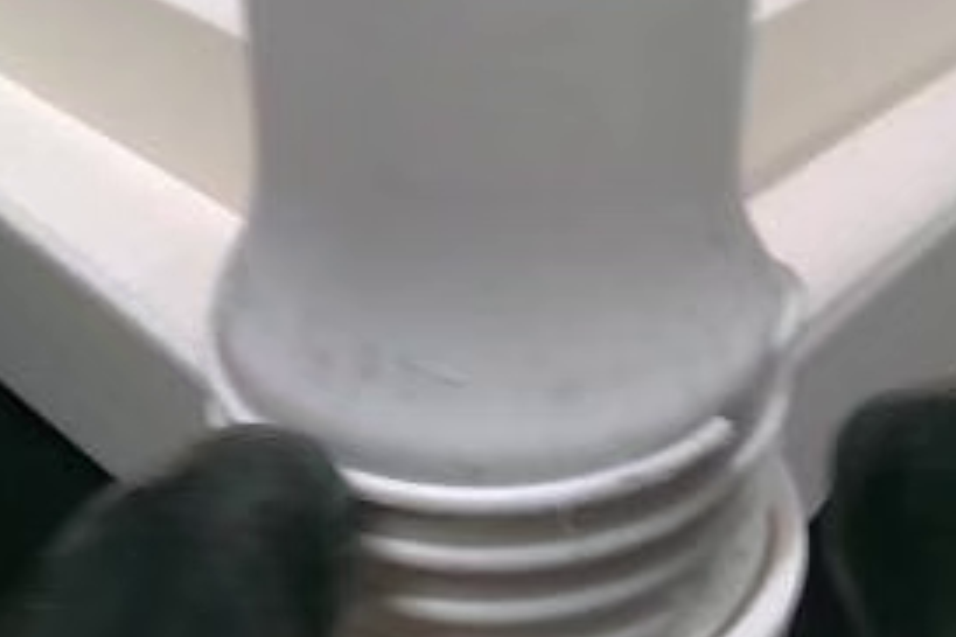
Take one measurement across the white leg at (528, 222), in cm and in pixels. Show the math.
True span ≈ 3.2 cm
Endpoints: (250, 222), (744, 222)
Span in the image = 744 - 250 = 494 px
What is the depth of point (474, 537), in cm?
9.0
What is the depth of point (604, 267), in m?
0.086
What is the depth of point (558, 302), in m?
0.086
